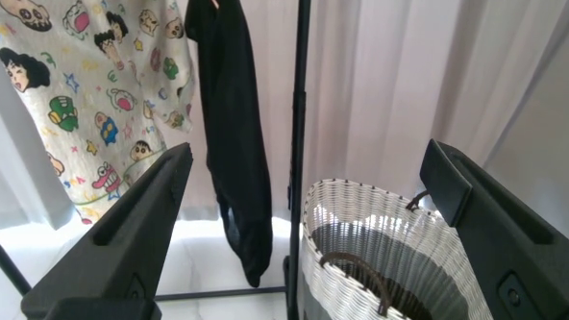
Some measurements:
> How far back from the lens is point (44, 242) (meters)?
~1.18 m
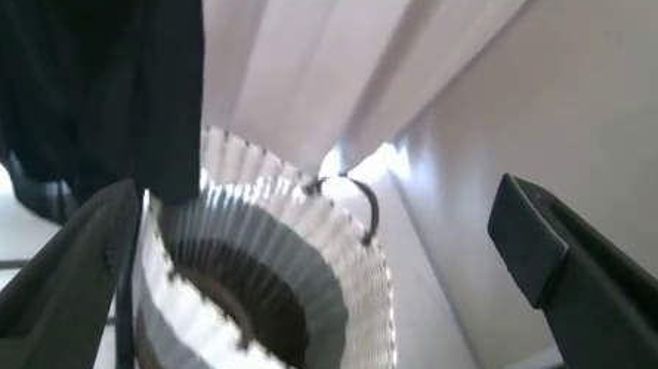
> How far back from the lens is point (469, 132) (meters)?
~1.41 m
